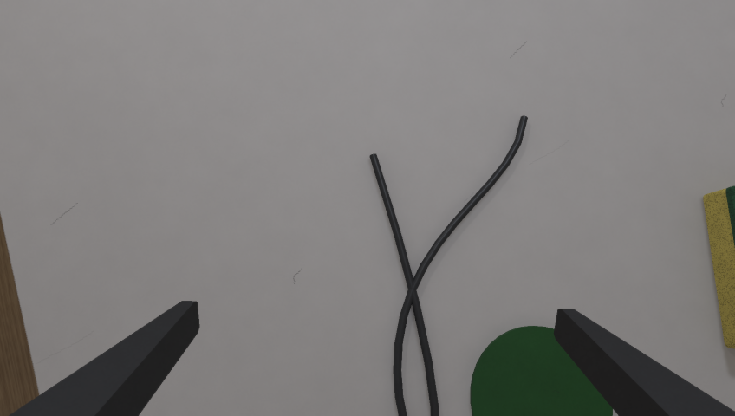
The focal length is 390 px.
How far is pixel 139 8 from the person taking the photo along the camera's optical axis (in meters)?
0.33

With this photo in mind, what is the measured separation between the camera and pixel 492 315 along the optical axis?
28.0cm

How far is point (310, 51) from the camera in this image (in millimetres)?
325

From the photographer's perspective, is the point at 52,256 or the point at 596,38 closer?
the point at 52,256

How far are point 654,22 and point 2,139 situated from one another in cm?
54.6

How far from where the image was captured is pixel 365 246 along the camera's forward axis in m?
0.29

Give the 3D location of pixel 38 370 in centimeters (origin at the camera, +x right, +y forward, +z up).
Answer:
(-22.0, 26.1, -10.9)

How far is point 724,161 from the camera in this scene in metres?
0.32

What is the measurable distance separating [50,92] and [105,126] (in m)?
0.06

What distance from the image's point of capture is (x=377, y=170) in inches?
11.68

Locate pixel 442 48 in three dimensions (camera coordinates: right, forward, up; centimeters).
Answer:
(6.4, 33.0, 13.6)

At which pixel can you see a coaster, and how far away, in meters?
(531, 379), 0.267 meters

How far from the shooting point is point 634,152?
31.4 centimetres

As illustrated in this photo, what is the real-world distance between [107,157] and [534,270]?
1.095ft

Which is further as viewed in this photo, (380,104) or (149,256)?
(380,104)

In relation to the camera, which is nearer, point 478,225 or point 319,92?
point 478,225

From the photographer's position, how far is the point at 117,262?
279 mm

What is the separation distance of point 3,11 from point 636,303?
1.811 feet
